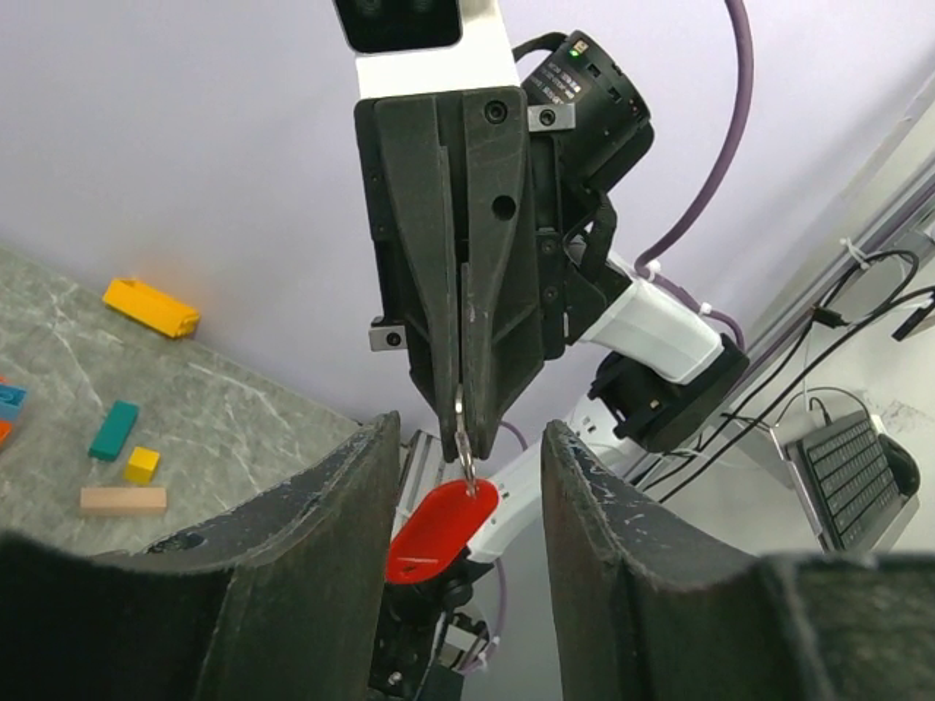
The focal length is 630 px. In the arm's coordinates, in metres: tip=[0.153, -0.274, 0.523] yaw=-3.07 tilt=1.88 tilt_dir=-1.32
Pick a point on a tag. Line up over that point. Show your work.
Tag: at (452, 514)
Where the gripper would land: below the picture
Gap right in the picture ≈ 0.013 m
Gap up in the picture ≈ 0.008 m
Picture right, in the arm's axes = (cos(yaw), sin(yaw)) = (cos(-3.07), sin(-3.07)) = (-0.997, -0.072)
Picture up, in the arm's axes = (-sin(yaw), cos(yaw)) = (0.072, -0.997)
Move = gap right * picture right + gap up * picture up = 0.013 * (-0.997, -0.072) + 0.008 * (0.072, -0.997) = (-0.012, -0.009) m
New position = tip + move = (0.153, -0.274) + (-0.012, -0.009) = (0.141, -0.283) m
Length of the move = sqrt((-0.012)^2 + (-0.009)^2) = 0.015 m
Lined up already (within 0.02 m)? 0.015 < 0.02, so yes
